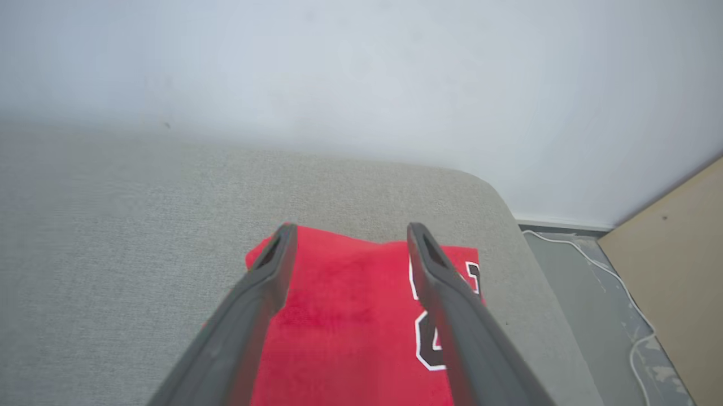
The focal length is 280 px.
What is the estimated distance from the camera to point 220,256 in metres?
0.267

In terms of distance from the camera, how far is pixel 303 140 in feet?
1.829

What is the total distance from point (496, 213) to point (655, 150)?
586 millimetres

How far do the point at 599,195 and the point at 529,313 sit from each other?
68.2 centimetres

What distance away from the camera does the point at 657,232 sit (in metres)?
0.752

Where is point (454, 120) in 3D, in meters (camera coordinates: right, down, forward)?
(0.187, -0.159, 0.550)

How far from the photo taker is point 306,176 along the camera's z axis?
1.225 feet

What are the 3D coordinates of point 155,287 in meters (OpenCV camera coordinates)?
(-0.177, 0.076, 0.236)

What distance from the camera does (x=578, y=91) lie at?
1.708 feet

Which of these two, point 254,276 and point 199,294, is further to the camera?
point 199,294

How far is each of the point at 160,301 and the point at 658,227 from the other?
1.147m

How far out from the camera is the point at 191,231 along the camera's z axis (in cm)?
27.7

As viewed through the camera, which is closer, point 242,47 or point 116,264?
point 116,264

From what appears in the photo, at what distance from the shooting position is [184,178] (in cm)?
32.5

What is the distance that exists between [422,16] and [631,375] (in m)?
0.933

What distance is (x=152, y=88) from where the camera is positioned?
455 millimetres

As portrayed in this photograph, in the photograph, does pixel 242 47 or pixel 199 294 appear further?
pixel 242 47

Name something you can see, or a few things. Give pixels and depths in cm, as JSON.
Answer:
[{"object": "floor", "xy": [570, 294], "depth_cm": 75.8}]
